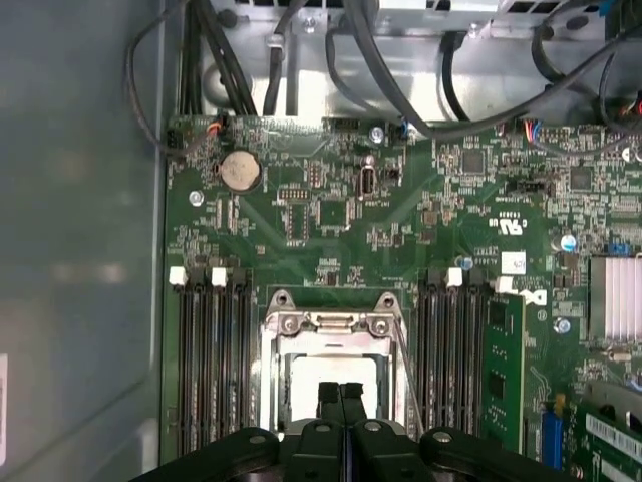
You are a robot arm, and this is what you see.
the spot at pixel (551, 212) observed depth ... 21.0 centimeters
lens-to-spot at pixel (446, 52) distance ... 21.8 centimeters
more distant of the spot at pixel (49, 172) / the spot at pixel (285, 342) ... The spot at pixel (285, 342)
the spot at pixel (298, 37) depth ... 22.4 centimeters
